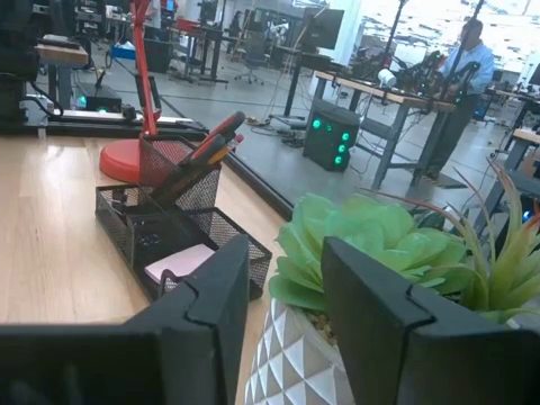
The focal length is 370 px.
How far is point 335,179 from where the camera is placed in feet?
11.038

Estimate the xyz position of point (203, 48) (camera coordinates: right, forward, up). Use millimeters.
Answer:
(-868, 4663, 1982)

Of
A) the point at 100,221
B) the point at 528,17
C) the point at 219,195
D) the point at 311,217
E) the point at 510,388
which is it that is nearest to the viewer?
the point at 510,388

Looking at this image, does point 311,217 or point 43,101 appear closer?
point 311,217

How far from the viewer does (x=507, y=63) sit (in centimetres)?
400.7

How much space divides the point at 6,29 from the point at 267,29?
4.373m

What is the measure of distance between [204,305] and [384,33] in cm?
401.6

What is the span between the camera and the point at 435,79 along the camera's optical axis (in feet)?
10.935

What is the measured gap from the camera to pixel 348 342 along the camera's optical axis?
0.086m

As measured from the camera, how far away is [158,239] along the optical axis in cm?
38.1

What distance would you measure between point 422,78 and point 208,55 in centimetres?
272.0

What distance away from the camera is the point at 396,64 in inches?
134.38

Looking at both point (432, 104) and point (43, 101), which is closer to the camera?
point (43, 101)

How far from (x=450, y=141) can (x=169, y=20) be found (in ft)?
11.887

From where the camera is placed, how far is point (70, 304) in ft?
0.980

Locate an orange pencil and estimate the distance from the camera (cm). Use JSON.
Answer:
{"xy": [219, 154], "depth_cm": 36.4}

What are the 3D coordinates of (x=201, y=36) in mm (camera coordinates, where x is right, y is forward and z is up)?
(-876, 4626, 2127)

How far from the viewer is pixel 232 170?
680 mm
